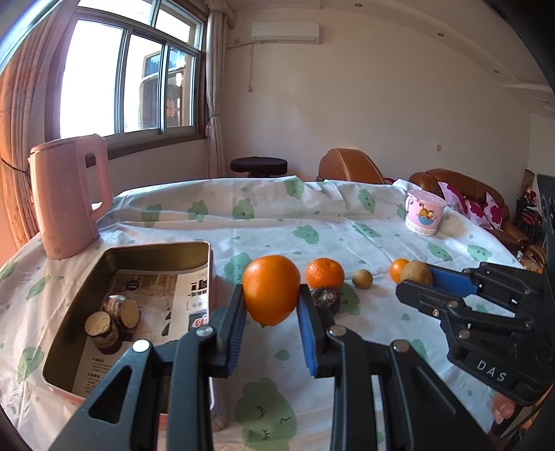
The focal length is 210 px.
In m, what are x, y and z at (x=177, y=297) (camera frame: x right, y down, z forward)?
(-0.109, 0.069, 0.221)

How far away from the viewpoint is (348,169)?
1299 millimetres

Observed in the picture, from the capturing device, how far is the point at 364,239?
356 millimetres

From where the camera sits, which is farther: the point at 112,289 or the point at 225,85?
the point at 225,85

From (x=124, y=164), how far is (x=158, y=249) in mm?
1289

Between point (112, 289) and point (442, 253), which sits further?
point (442, 253)

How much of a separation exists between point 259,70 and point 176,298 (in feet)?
8.848

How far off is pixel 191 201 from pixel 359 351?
1.348 ft

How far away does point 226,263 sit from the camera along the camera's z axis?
28.5 centimetres

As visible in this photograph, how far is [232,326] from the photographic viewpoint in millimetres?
83

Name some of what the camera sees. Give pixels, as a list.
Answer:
- window (128, 76)

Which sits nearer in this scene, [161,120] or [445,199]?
[161,120]

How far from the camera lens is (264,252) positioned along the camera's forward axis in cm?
31.2

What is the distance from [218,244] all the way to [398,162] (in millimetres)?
2686

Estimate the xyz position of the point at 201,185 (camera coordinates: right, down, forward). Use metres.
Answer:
(-0.150, -0.111, 0.424)

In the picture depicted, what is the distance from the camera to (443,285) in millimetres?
123

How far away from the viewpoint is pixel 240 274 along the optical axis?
265 millimetres

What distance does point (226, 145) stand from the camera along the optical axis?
240.5cm
